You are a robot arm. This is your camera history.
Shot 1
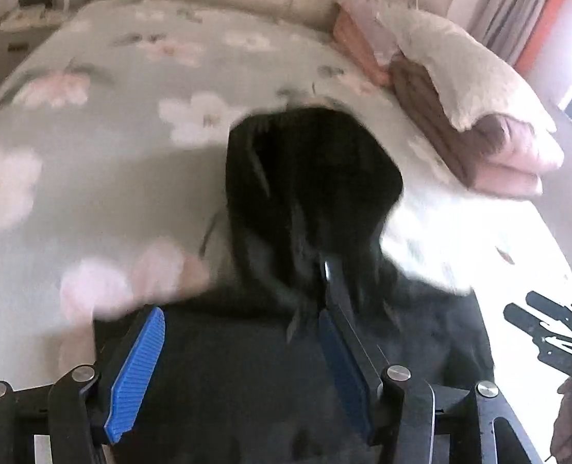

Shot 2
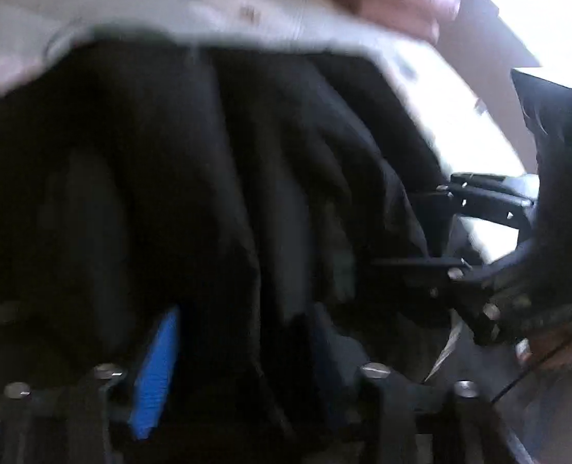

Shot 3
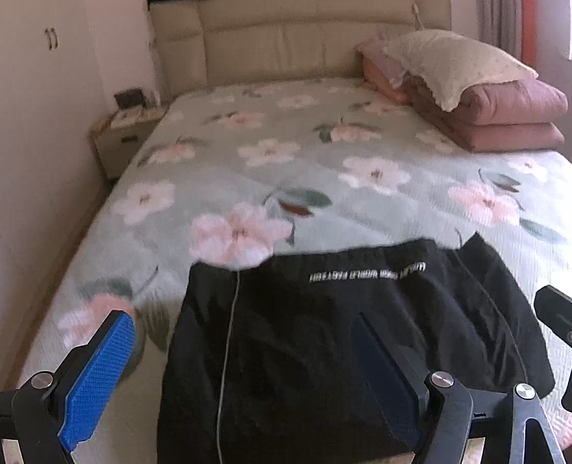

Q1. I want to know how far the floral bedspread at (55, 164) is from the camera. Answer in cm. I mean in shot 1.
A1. 35.8 centimeters

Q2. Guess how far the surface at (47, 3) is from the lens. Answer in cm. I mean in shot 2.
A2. 23.3 centimeters

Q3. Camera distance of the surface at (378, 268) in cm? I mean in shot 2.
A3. 16.0 centimeters

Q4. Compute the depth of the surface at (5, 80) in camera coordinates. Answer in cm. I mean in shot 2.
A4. 17.4 centimeters

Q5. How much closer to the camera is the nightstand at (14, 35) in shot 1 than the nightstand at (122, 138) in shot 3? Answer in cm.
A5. 89.1 centimeters

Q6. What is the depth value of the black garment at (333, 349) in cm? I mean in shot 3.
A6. 30.5 centimeters

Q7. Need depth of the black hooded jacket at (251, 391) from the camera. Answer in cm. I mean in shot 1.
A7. 26.5 centimeters

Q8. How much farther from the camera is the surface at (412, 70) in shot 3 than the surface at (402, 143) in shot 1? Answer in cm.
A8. 44.3 centimeters

